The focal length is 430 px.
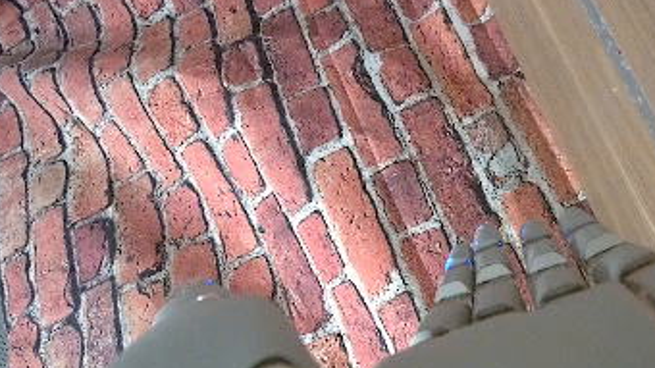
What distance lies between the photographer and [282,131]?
62.8 cm

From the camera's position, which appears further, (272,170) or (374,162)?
(272,170)

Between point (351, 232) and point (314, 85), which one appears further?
point (314, 85)

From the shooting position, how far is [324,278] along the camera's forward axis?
1.938 feet

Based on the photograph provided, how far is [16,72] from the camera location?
0.91m

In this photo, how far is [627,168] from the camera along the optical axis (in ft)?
1.07

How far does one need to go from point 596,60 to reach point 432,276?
0.29 m

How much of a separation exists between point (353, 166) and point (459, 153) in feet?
0.46

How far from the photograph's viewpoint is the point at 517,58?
53.5 cm

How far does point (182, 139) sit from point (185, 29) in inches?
7.91

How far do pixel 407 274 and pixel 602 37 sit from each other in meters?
0.32

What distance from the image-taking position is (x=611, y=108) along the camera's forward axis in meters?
0.32

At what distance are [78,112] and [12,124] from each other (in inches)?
6.79

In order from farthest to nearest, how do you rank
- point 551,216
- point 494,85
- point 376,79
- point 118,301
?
point 118,301
point 376,79
point 494,85
point 551,216

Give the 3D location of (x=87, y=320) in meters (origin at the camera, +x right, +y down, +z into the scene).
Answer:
(-0.324, 0.181, 0.689)

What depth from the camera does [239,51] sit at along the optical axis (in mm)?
723

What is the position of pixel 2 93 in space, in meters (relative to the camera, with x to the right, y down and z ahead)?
(-0.560, -0.144, 0.937)

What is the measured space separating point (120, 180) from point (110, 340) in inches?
9.92

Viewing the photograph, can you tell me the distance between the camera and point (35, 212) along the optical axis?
0.82 m

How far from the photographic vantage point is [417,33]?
25.09 inches

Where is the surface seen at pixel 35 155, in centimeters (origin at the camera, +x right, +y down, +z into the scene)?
(-49.0, -4.2, 89.3)

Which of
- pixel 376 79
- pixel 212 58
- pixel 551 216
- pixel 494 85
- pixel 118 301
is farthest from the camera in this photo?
pixel 212 58

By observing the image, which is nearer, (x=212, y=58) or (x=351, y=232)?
(x=351, y=232)
